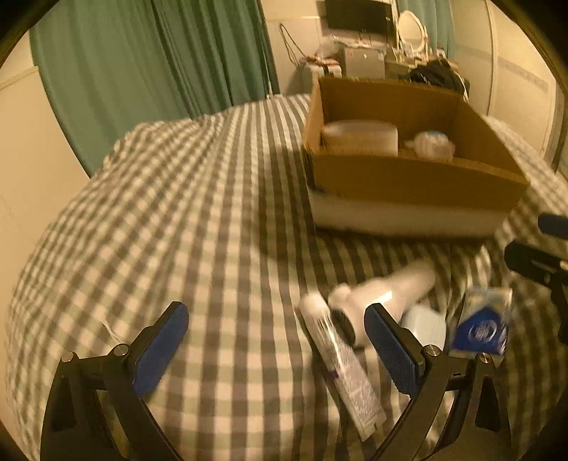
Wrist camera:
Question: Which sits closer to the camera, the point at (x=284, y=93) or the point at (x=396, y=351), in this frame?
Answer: point at (x=396, y=351)

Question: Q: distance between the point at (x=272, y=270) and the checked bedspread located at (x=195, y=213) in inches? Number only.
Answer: 3.3

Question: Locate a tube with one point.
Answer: (x=341, y=365)

